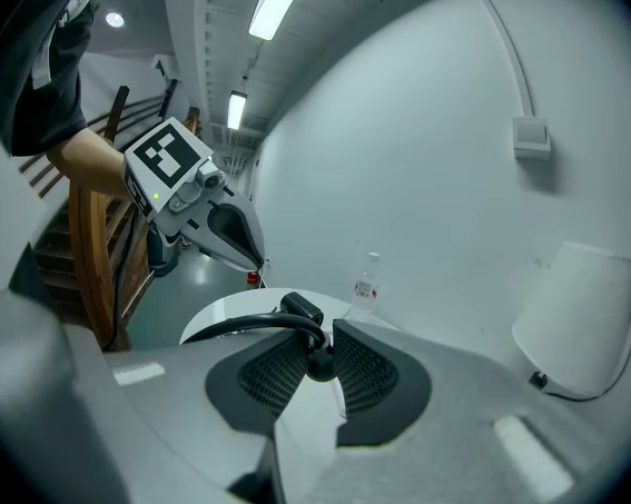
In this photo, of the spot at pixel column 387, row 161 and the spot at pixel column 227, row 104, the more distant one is the spot at pixel column 227, row 104.
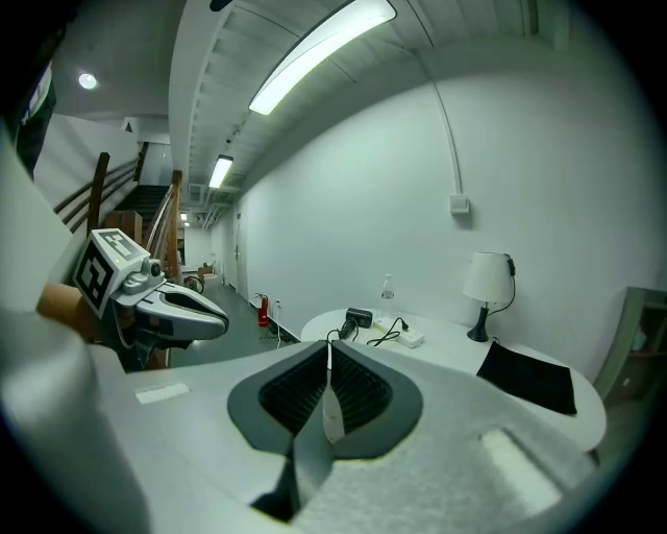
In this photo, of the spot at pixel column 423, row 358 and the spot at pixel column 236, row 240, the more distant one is the spot at pixel column 236, row 240.
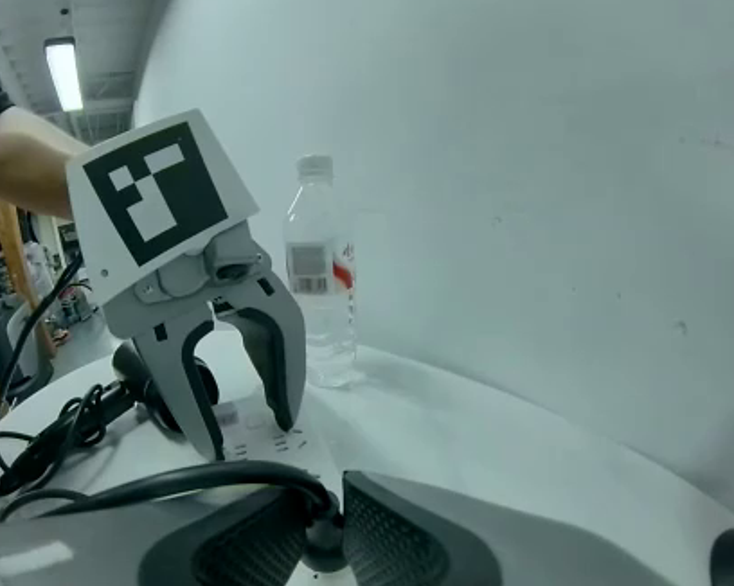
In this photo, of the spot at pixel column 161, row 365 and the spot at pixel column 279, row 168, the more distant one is the spot at pixel column 279, row 168.
